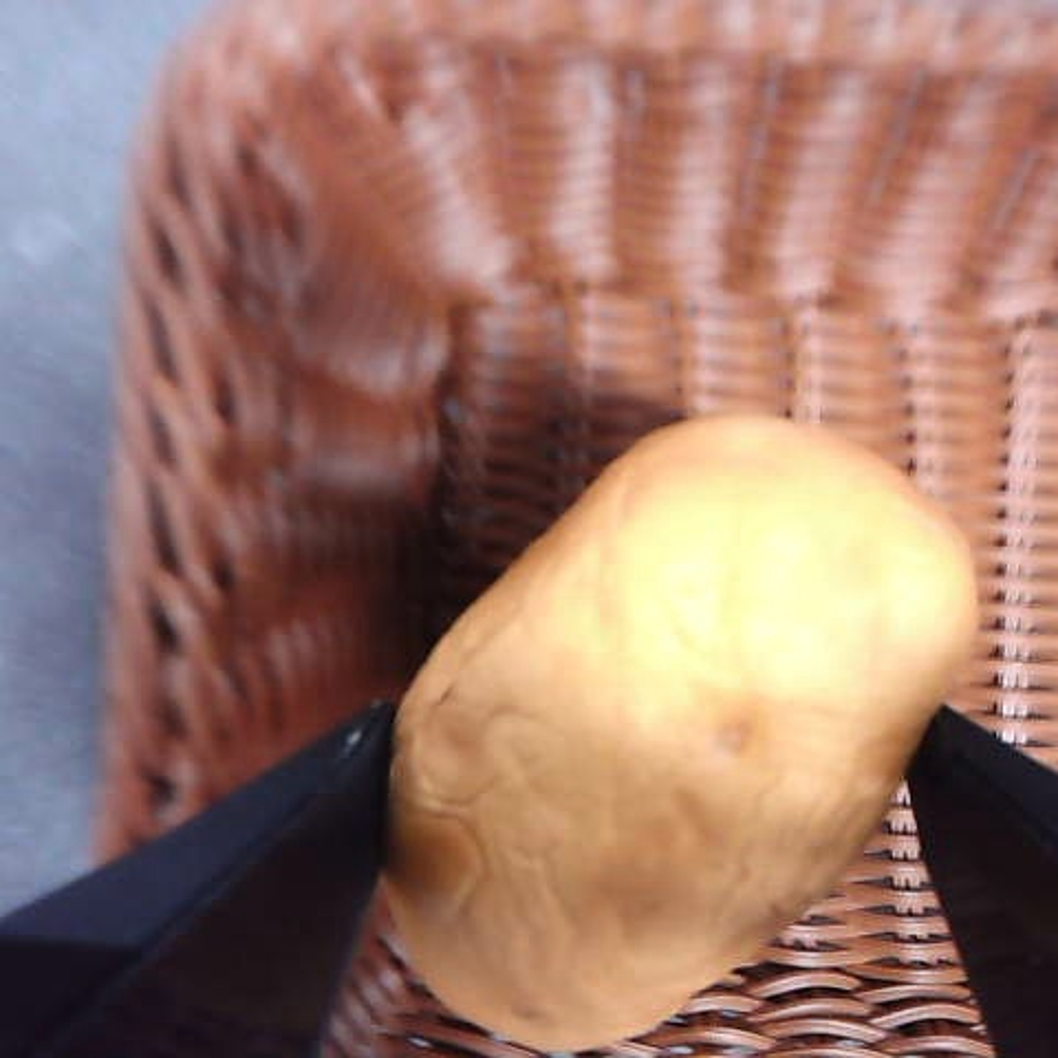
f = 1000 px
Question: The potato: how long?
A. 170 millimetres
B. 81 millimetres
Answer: B. 81 millimetres

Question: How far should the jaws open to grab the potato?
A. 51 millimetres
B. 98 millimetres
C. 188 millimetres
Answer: A. 51 millimetres

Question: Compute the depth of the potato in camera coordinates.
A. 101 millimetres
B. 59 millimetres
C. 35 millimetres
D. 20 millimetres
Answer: A. 101 millimetres

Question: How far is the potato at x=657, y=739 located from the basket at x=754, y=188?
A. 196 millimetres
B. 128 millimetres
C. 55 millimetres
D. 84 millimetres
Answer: B. 128 millimetres

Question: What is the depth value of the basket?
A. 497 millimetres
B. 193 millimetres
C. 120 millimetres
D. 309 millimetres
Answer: B. 193 millimetres

